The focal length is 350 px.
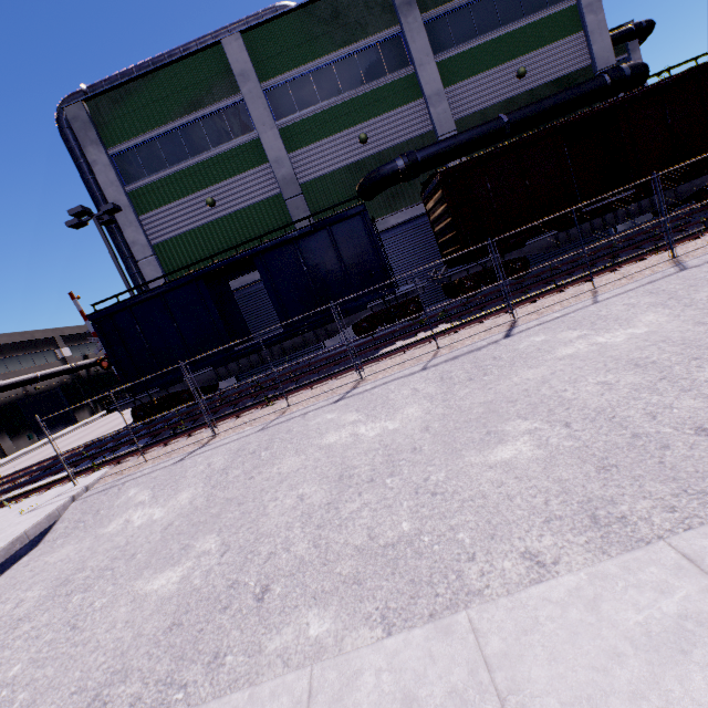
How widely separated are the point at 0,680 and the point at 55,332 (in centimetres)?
4777

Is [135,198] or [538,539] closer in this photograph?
[538,539]

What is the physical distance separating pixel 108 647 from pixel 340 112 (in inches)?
782

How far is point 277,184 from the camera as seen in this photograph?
17.4m

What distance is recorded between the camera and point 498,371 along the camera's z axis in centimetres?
708

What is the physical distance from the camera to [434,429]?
5707 millimetres

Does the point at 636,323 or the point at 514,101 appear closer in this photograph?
the point at 636,323

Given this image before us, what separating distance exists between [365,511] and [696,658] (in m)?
3.13

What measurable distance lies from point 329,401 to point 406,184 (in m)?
13.5

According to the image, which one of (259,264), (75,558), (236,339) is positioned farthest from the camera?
(236,339)

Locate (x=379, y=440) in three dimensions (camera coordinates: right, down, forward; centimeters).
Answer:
(45, 149, 606)

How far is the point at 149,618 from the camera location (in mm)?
3938

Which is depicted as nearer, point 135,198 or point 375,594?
point 375,594

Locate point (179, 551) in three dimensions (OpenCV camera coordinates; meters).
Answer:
(-2.51, 2.84, 5.10)

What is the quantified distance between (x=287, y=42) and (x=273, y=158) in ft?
16.9

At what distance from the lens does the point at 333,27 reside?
1639 centimetres

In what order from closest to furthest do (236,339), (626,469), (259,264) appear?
(626,469)
(259,264)
(236,339)

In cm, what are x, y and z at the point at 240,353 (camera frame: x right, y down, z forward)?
(-429, -2, 1340)

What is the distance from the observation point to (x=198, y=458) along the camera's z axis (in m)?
8.20

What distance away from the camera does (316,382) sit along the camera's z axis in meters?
10.1

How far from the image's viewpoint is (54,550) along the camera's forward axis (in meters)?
6.98

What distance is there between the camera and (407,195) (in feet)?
57.9

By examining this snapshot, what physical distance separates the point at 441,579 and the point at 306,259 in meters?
11.7
